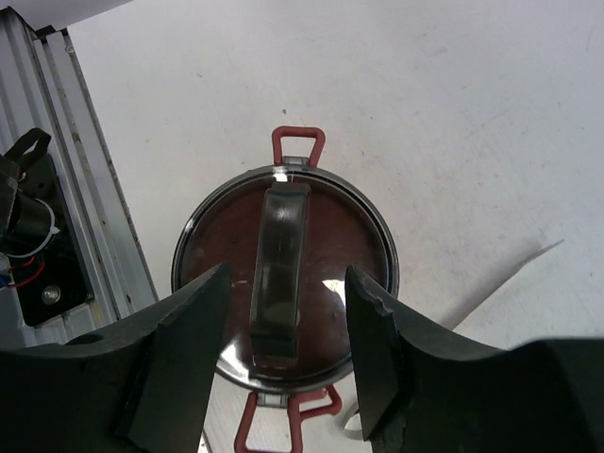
What's the grasp width for the dark handle @ (x=274, y=313), in cm?

2.3 cm

I need the length of the dark handle @ (x=274, y=313). [cm]

10.6 cm

